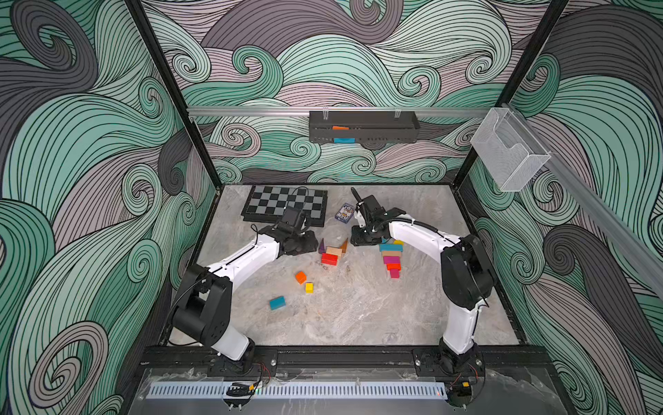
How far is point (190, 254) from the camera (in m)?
1.036
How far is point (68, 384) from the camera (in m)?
0.546
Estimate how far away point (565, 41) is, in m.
0.717
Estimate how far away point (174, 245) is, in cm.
92.4
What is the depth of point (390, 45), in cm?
81.7
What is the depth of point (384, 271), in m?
0.944
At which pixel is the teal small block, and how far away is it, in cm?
(280, 302), 85.7 cm
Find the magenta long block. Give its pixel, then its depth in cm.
(387, 259), 97.9 cm
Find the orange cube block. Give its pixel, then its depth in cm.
(301, 277), 90.1 cm
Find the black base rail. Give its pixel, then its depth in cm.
(507, 362), 76.1 cm
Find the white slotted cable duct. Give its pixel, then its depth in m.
(415, 390), 0.713 m
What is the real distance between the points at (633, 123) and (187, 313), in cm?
101.1
